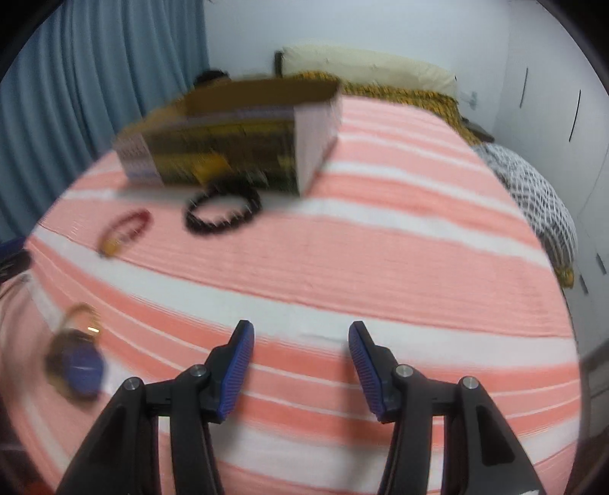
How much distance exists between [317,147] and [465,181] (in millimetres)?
211

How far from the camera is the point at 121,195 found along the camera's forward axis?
0.857ft

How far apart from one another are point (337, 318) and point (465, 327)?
0.093 m

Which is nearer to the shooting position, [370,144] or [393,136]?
[370,144]

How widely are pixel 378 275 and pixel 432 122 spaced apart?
0.518 metres

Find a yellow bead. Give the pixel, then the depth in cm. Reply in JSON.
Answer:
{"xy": [110, 247], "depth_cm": 18.1}

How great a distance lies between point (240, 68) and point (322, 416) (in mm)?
2830

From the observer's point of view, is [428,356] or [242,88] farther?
[242,88]

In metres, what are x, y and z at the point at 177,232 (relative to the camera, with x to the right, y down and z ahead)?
(-0.115, -0.028, 0.198)

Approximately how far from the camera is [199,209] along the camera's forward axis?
0.713 ft

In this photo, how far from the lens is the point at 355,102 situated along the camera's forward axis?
0.497 m

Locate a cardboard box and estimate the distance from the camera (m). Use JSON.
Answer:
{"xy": [236, 133], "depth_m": 0.179}

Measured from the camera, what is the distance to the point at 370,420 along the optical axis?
10.0cm

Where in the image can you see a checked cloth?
(533, 182)

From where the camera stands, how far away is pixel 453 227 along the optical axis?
18.8cm

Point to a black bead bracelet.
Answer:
(222, 211)

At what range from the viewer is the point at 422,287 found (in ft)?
0.494

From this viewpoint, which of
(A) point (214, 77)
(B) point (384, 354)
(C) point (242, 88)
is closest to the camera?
(B) point (384, 354)

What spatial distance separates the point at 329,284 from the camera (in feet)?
0.515

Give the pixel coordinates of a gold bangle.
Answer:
(82, 314)

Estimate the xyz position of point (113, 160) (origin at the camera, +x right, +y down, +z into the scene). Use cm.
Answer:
(-43.0, -23.6, 37.4)

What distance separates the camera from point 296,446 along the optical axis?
9.3 cm
